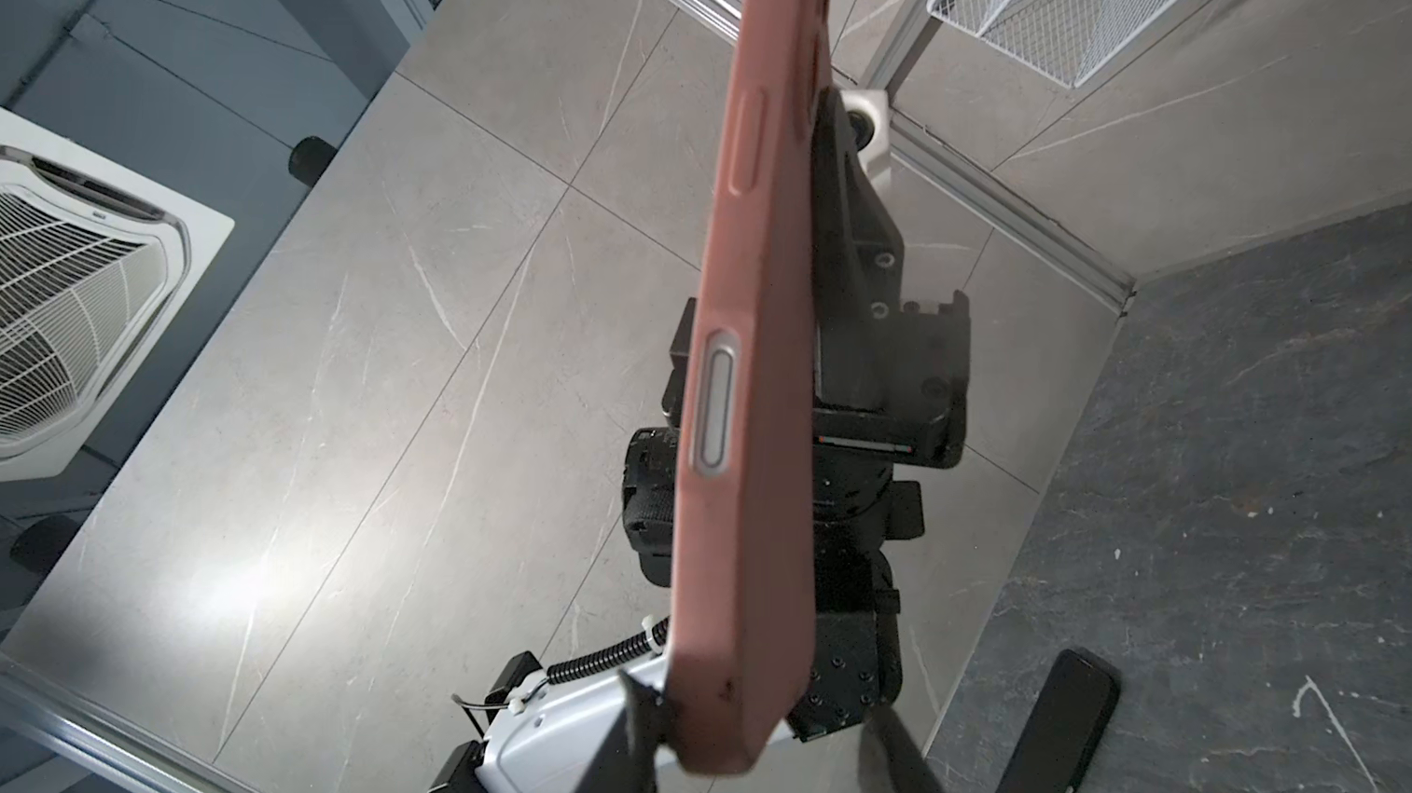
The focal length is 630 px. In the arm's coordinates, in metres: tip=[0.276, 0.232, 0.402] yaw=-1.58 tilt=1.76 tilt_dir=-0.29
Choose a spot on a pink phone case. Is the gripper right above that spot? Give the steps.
Pink phone case: at (740, 590)
Spot straight below the gripper: (754, 729)
Offset right in the image ≈ 0.018 m (measured parallel to the ground, though from here the point appears left of the landing spot)
Offset up in the image ≈ -0.004 m
Image right, in the arm's axes = (cos(yaw), sin(yaw)) = (cos(-1.58), sin(-1.58)) = (-0.009, -1.000)
Image up, in the arm's axes = (-sin(yaw), cos(yaw)) = (1.000, -0.009)
Move = offset right × image right + offset up × image up = 0.018 × (-0.009, -1.000) + (-0.004) × (1.000, -0.009) = (-0.004, -0.018) m
Target = tip + move = (0.276, 0.232) + (-0.004, -0.018) = (0.272, 0.214) m
Length of the move = √((-0.004)² + (-0.018)²) = 0.018 m
Lined up (within 0.02 m)? 0.018 < 0.02, so yes
